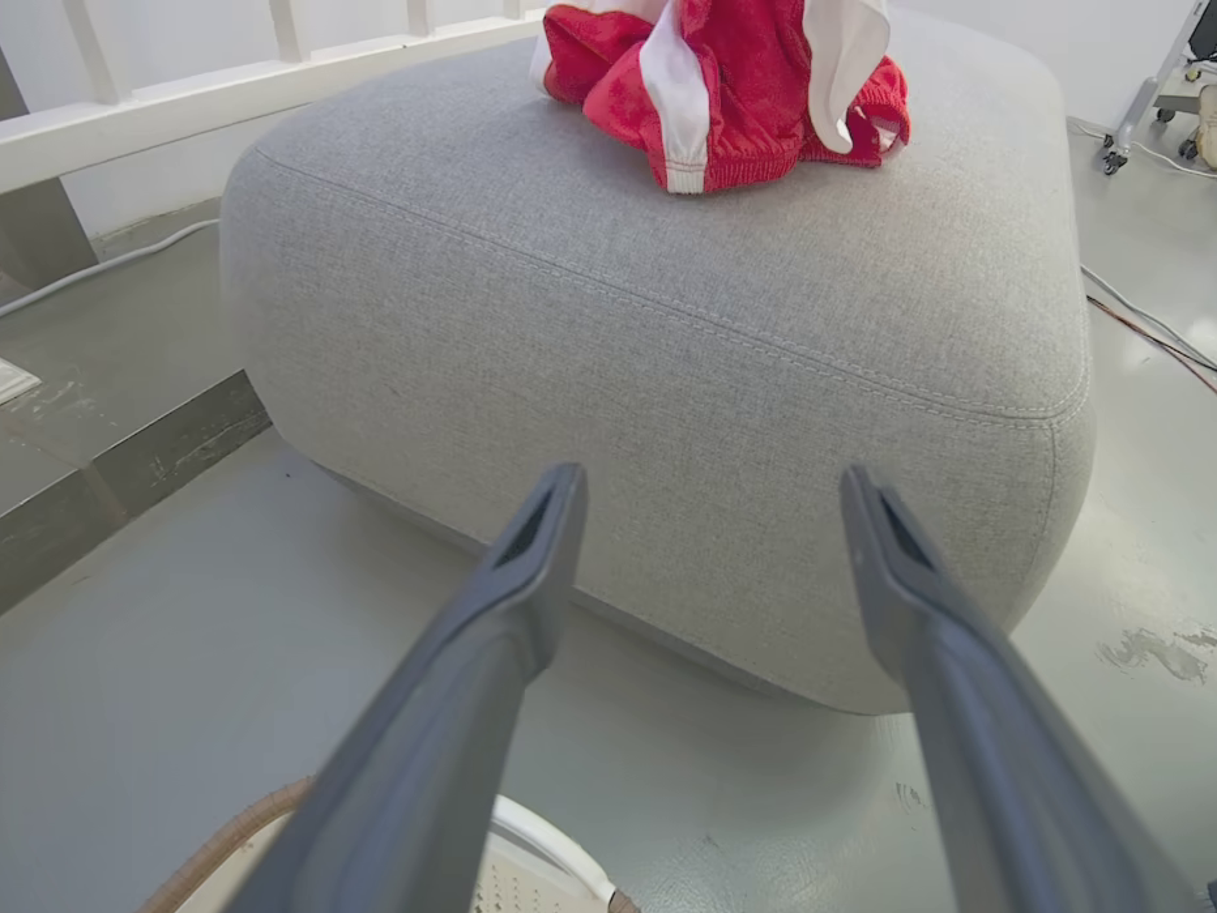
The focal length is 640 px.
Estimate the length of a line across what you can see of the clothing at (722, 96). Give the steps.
Real size ~ 19.8 cm
Opposite edges: (553, 96), (905, 96)
Size in pixels = 905 - 553 = 352 px
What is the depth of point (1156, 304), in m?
1.200
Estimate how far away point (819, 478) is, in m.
0.297
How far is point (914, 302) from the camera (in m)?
0.303
